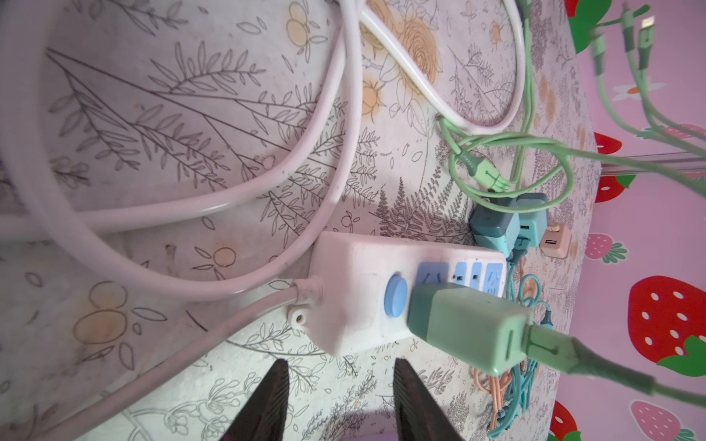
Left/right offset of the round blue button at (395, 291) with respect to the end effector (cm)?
right: 2.5 centimetres
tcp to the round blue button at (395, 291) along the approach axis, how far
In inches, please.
1.2 inches
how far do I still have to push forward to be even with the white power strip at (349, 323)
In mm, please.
15 millimetres
